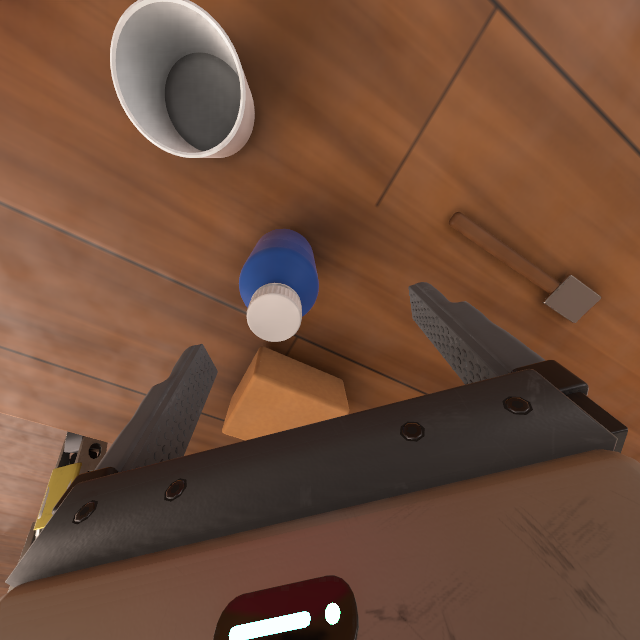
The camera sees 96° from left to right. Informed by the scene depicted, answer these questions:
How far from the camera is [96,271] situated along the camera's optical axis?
244 millimetres

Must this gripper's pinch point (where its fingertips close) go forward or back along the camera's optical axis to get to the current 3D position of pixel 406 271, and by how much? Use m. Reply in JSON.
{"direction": "forward", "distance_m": 0.112}

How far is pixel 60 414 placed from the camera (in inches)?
12.21

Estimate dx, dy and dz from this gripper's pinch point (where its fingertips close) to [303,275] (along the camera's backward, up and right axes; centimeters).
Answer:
(-1.9, 3.3, -0.4)

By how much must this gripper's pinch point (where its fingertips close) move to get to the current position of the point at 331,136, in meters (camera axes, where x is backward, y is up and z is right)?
(-0.060, 0.143, 0.015)

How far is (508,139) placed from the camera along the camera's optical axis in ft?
0.726

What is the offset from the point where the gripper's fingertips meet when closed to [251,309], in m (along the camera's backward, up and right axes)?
(0.012, 0.011, -0.028)

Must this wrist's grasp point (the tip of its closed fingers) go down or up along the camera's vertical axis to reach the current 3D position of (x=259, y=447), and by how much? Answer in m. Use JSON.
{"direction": "down", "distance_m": 0.023}

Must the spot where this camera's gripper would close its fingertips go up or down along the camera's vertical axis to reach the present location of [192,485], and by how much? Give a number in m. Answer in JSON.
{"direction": "down", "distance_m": 0.029}

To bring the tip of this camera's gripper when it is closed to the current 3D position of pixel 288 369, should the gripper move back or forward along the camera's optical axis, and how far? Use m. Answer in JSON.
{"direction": "forward", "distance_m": 0.123}

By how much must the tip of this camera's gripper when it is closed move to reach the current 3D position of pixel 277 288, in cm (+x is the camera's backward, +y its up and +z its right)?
(0.9, 2.2, -1.5)

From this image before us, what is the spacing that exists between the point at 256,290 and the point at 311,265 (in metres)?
0.044

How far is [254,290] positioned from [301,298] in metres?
0.028

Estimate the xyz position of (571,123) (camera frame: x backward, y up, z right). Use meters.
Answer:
(-0.219, 0.152, 0.194)

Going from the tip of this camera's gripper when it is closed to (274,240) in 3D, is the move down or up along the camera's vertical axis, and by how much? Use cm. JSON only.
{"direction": "up", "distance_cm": 6.0}

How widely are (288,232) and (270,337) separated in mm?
107

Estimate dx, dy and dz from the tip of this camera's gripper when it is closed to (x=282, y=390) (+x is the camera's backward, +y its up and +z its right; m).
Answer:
(-0.101, -0.057, -0.027)

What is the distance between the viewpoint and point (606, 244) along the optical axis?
266mm

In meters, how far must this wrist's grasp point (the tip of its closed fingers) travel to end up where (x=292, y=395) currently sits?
0.123

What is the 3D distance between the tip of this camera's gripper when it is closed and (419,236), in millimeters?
157
